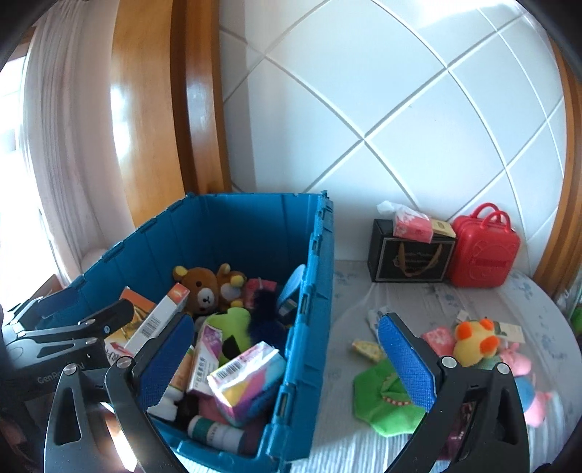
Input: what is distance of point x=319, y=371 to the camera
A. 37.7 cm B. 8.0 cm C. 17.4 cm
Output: C. 17.4 cm
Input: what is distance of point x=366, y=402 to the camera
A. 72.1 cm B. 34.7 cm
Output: B. 34.7 cm
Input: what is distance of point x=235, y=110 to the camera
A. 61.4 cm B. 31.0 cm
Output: A. 61.4 cm
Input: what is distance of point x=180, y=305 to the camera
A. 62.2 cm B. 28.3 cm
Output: B. 28.3 cm
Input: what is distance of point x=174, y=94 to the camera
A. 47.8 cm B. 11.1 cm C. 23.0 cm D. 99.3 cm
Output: A. 47.8 cm
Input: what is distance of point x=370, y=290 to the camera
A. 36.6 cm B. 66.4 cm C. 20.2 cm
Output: B. 66.4 cm
